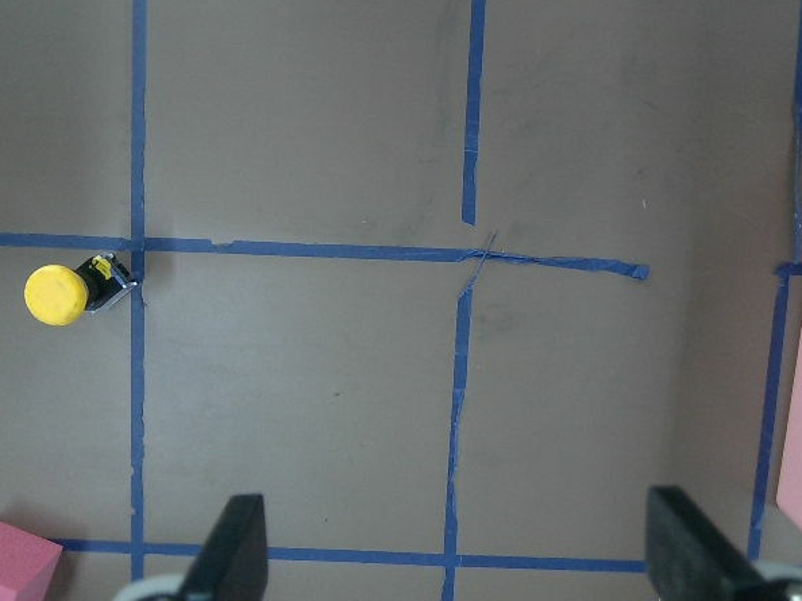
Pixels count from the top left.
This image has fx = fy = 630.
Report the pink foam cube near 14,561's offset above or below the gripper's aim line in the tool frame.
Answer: Down by 176 mm.
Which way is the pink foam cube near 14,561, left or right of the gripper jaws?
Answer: Left.
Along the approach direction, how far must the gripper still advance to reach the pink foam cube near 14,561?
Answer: 271 mm.
